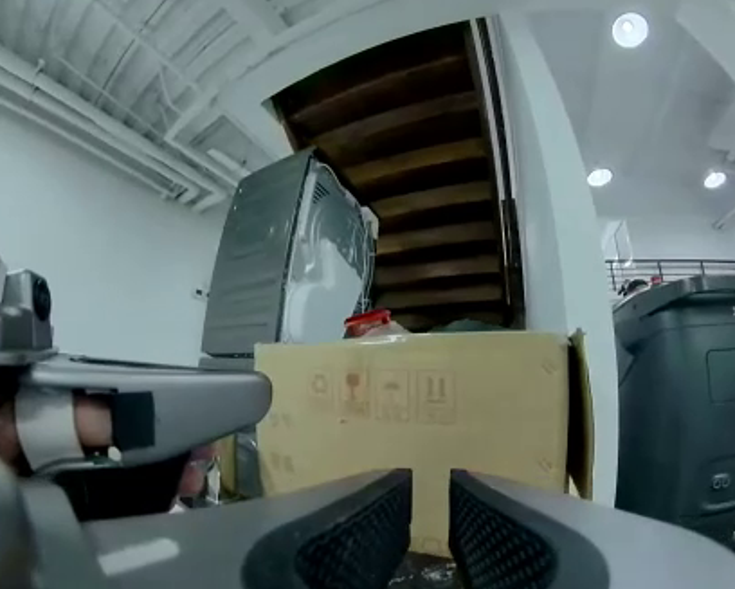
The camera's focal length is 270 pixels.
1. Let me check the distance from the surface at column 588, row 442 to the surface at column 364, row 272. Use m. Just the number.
1.147
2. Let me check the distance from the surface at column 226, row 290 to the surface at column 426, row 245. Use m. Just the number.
1.319
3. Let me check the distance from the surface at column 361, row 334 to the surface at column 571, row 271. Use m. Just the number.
0.502
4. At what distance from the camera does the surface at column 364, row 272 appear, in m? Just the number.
1.306
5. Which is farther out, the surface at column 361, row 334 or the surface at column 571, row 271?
surface at column 361, row 334
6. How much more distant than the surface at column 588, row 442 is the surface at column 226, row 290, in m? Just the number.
0.844
